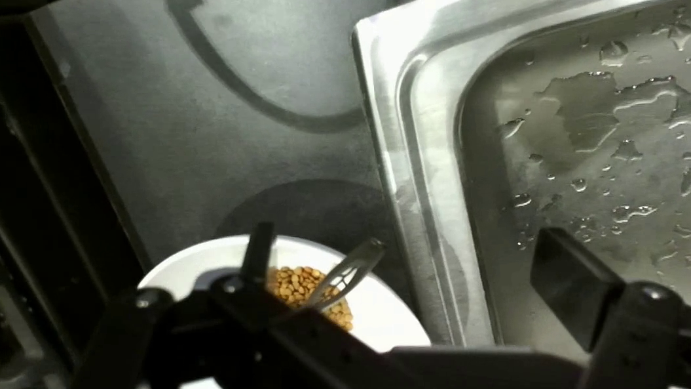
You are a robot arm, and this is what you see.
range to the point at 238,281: 11.4 centimeters
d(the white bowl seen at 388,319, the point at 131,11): 23.2 centimeters
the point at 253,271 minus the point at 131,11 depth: -14.5 centimeters
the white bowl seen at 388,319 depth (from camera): 28.8 centimeters
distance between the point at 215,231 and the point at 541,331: 32.8 centimeters
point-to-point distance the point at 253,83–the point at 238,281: 18.1 centimeters
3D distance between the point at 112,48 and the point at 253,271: 21.9 centimeters
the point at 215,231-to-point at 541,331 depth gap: 15.3 centimeters
